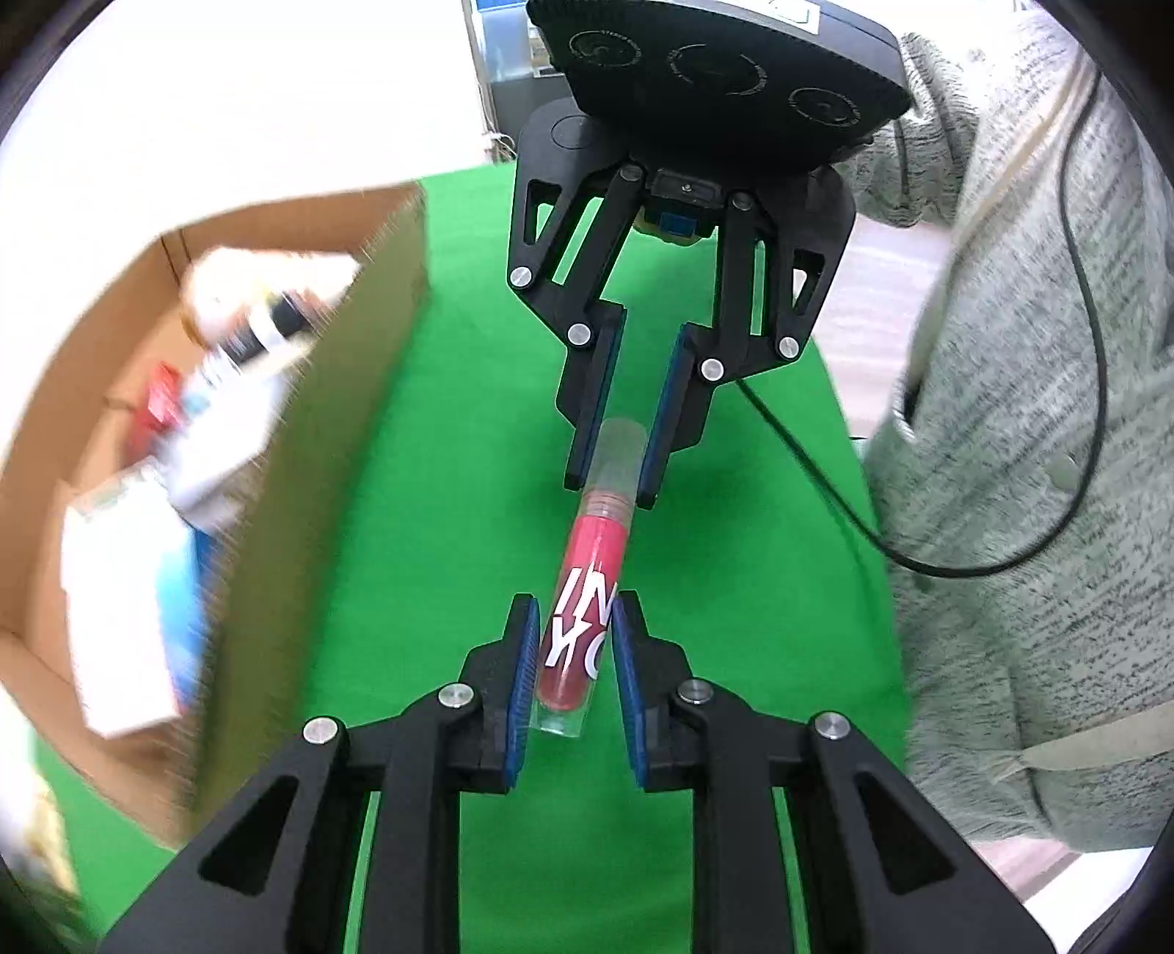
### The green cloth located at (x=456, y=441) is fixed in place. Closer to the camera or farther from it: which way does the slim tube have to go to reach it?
farther

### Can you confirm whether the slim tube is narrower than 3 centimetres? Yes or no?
yes

